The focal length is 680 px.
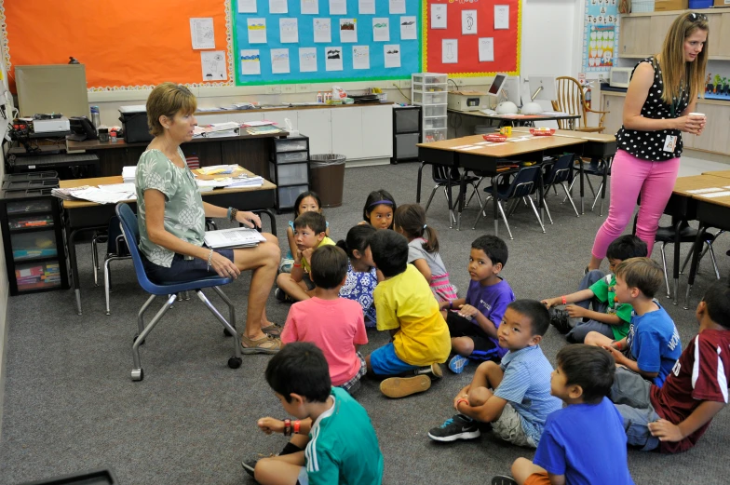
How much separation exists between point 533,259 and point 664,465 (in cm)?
252

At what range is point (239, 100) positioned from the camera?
798 centimetres

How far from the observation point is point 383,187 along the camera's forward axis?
23.8 feet

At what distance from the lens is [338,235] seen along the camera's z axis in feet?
18.0

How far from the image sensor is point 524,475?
2186 millimetres

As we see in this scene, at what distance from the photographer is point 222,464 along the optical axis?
8.23 feet

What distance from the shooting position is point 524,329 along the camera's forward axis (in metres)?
2.39

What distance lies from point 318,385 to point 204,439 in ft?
3.13

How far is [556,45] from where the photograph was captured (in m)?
9.66

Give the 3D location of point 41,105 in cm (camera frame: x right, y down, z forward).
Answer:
(-304, -128, 642)

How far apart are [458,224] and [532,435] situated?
3329mm

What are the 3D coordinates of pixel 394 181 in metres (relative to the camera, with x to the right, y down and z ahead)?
(0.33, -0.68, 7.62)

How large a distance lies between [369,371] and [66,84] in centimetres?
486

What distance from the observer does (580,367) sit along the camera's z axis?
1.94 m

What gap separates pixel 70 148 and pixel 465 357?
3.85m

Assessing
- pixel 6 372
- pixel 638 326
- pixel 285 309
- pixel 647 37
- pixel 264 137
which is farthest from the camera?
pixel 647 37

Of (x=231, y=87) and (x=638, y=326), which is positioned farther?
(x=231, y=87)

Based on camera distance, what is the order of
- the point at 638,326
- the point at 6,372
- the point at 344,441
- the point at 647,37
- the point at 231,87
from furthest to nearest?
the point at 647,37, the point at 231,87, the point at 6,372, the point at 638,326, the point at 344,441

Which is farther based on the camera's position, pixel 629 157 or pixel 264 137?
pixel 264 137

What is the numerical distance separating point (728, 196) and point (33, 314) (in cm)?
399

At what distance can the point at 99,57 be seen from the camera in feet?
23.8

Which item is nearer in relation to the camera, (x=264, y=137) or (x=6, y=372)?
(x=6, y=372)

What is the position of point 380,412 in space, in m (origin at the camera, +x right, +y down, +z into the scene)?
(0.06, 0.71, 2.85)
